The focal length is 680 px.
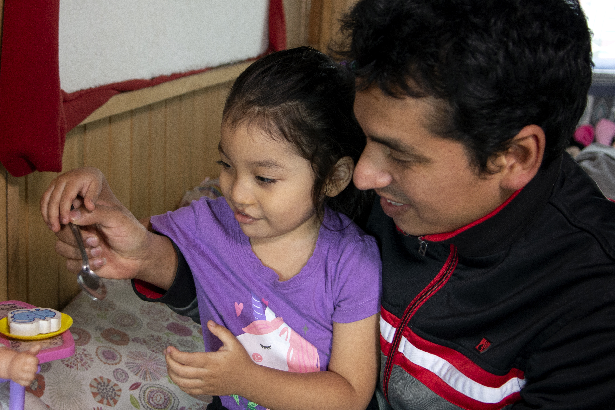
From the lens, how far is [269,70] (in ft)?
3.50

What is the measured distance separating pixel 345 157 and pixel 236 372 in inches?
14.9

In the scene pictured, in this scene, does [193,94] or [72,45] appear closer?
[72,45]

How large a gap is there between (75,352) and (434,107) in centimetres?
97

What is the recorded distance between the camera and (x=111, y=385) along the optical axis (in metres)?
1.41

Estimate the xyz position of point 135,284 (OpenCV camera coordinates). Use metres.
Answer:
(-0.30, 0.14, 1.16)

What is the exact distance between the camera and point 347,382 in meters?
1.07

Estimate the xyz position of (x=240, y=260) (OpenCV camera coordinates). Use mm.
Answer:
(-113, 93, 1144)

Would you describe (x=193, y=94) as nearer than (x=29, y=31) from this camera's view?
No

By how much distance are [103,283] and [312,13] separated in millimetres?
2621

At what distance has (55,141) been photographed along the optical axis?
1.26 metres

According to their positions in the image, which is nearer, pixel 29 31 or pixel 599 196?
pixel 599 196

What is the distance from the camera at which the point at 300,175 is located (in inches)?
41.2

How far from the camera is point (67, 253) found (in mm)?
1057

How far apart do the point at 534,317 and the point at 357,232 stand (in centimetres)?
35

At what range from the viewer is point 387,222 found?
1167mm

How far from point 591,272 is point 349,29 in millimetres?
448

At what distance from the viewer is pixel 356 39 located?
0.91 meters

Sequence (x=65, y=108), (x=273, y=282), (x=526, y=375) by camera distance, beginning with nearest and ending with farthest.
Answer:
1. (x=526, y=375)
2. (x=273, y=282)
3. (x=65, y=108)

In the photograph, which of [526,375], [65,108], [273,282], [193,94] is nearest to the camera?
[526,375]

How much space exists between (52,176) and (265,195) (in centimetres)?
72

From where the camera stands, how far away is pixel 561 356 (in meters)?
0.86

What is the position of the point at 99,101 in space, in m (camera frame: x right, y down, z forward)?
(-0.48, -0.24, 1.52)
